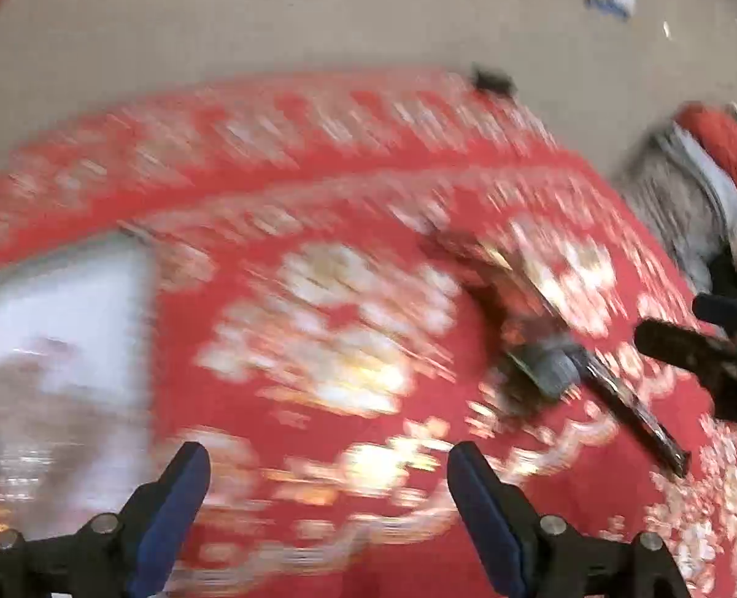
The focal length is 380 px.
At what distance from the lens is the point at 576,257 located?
31.7cm

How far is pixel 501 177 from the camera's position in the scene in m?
0.377

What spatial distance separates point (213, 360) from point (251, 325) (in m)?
0.033

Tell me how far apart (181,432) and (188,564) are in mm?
73

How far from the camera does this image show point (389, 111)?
17.21 inches

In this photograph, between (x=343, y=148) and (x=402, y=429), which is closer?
(x=402, y=429)

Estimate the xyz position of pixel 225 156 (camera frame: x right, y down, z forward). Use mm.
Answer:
(-137, -146, 338)

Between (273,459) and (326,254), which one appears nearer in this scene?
(273,459)

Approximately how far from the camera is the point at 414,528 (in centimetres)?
16.7

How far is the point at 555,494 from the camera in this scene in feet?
0.609

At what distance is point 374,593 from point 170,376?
16.6 cm

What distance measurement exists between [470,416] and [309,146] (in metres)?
0.295

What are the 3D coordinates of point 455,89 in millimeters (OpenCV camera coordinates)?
(147, -343, 536)

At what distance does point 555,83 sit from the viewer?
0.686 m

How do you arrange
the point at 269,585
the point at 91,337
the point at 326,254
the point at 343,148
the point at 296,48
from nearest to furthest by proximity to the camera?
1. the point at 269,585
2. the point at 91,337
3. the point at 326,254
4. the point at 343,148
5. the point at 296,48

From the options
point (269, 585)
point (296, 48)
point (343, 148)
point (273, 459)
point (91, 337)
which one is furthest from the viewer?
point (296, 48)

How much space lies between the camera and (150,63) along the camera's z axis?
1.334 feet

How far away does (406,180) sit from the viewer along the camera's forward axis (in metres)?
0.343

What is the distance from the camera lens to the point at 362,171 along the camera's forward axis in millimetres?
342

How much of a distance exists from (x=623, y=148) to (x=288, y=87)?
41.11 inches

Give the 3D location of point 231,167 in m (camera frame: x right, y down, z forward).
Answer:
(-0.126, -0.128, 0.326)

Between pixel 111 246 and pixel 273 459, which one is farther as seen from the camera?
pixel 111 246

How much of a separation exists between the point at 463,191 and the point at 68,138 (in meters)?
0.508
